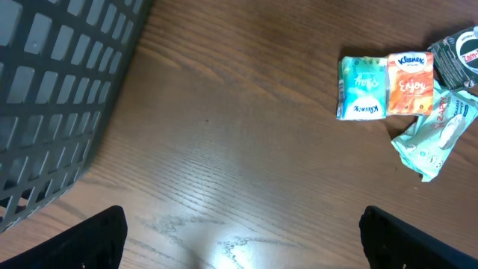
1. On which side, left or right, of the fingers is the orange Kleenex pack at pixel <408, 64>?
Right
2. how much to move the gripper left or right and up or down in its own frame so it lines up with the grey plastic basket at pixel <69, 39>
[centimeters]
Left 13 cm, up 6 cm
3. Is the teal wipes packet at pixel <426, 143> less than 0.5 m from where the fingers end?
Yep
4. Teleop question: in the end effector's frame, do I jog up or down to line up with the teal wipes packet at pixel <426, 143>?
Down
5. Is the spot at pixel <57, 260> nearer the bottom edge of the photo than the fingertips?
Yep
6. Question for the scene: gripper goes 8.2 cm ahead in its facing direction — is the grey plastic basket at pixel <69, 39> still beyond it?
Yep
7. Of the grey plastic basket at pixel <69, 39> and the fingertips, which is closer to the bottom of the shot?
The fingertips
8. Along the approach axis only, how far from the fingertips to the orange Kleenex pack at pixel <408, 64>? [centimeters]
22 cm
